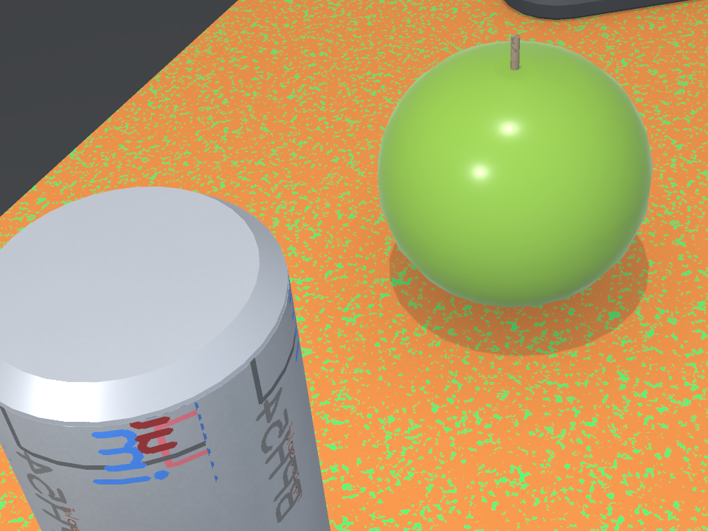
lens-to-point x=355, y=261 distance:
37 centimeters
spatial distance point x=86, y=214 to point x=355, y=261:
19 centimeters
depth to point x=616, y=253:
32 centimeters
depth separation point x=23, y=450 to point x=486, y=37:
30 centimeters
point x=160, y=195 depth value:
19 centimeters
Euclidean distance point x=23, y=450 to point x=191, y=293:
3 centimeters
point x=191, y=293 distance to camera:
17 centimeters
